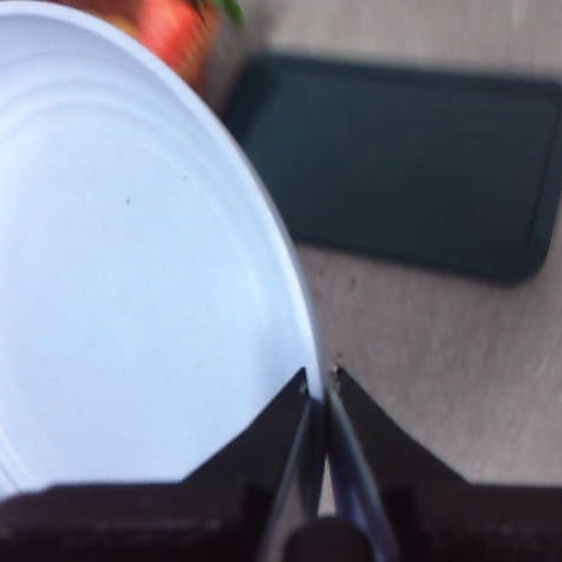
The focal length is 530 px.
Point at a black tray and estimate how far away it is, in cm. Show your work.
Position in the image: (413, 166)
Endpoints: (224, 118), (561, 187)
Apparent span = sqrt((561 - 224)^2 + (187 - 118)^2) = 344 px
Physical span: about 26.7 cm
Distance = focal length * physical span / apparent span = 530 * 26.7 / 344 = 41.1 cm
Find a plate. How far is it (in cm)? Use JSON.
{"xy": [125, 310], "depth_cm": 17.5}
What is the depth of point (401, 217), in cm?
37.3
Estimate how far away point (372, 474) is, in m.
0.082
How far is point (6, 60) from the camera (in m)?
0.157
